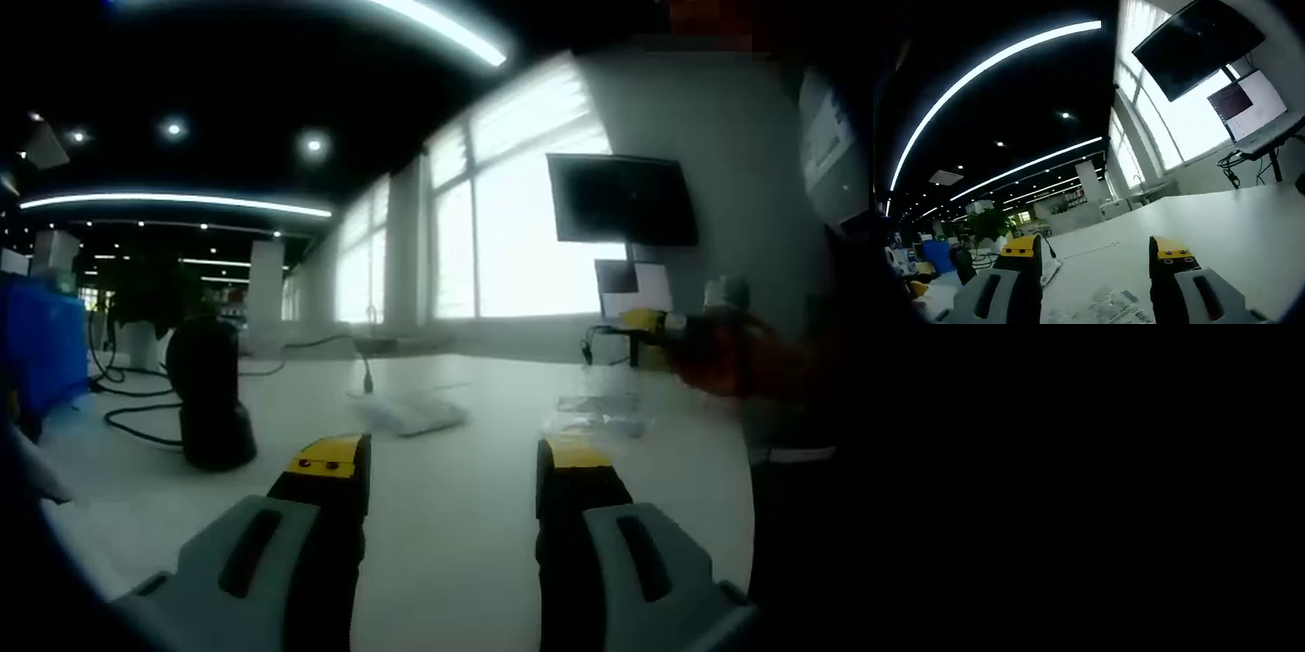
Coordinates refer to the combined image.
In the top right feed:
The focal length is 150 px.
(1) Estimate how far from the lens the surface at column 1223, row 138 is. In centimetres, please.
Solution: Maybe 76.4 centimetres.
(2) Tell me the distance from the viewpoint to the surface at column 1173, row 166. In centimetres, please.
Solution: 163.9 centimetres.
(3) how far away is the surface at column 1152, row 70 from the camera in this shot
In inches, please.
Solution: 21.7 inches.
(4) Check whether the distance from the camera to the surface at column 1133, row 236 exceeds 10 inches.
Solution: Yep.
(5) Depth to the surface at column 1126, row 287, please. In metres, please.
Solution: The camera is 0.184 metres from the surface at column 1126, row 287.
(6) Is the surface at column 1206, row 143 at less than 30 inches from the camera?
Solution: Nope.
